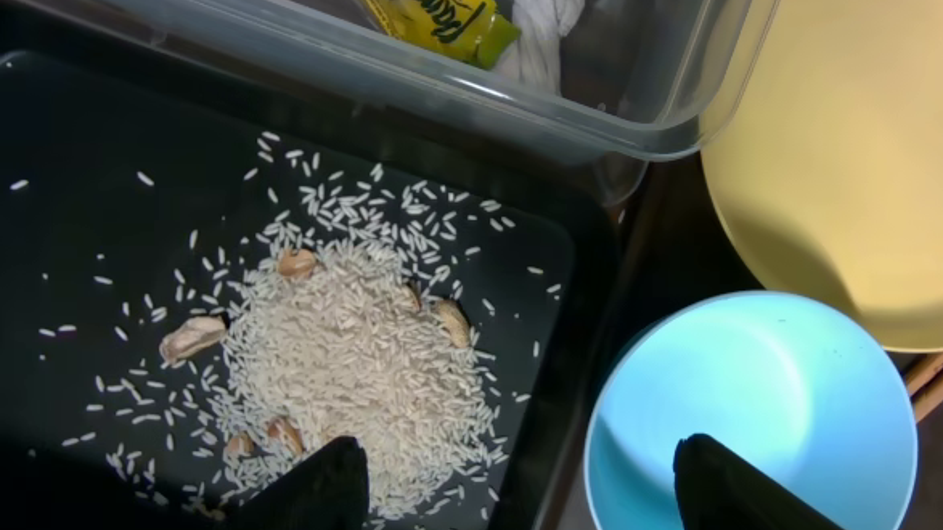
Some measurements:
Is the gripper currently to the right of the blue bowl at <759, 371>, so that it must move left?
no
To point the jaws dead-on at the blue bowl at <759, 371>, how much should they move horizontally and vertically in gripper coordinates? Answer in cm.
10.7 cm right and 6.5 cm down
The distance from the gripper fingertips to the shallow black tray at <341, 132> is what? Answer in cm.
16.5 cm
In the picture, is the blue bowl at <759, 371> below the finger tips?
no
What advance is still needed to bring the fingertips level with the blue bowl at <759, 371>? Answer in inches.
4.6 in
